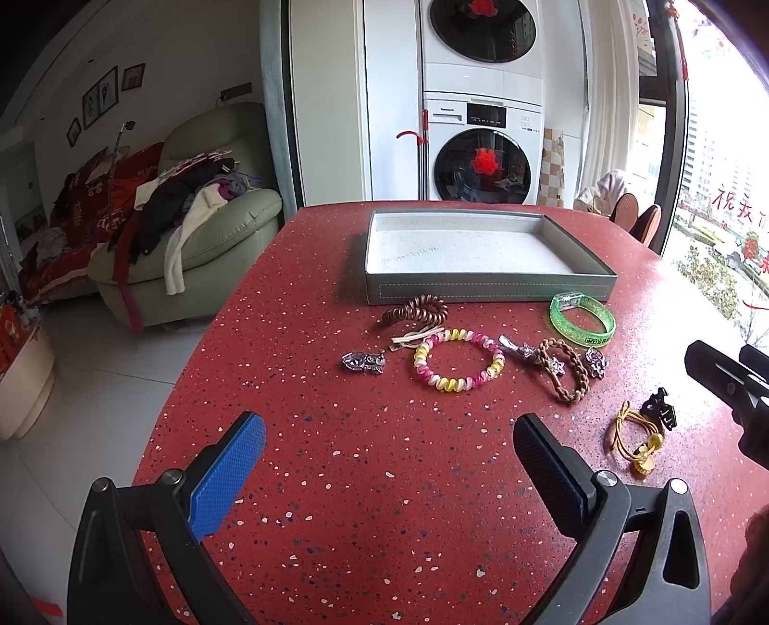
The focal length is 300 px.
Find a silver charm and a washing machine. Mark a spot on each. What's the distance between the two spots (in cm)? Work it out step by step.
Silver charm: at (356, 361), depth ~ 22.7 cm
Washing machine: at (484, 146), depth ~ 117.2 cm
Offset across the image ~ 102.2 cm
Depth offset = 117.2 - 22.7 = 94.5 cm
Total distance = sqrt(offset across the image**2 + depth offset**2) = sqrt(102.2**2 + 94.5**2) = 139.2 cm
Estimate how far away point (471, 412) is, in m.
0.19
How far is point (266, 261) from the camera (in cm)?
39.8
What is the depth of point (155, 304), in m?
0.95
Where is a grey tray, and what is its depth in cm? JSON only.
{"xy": [452, 255], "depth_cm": 36.9}
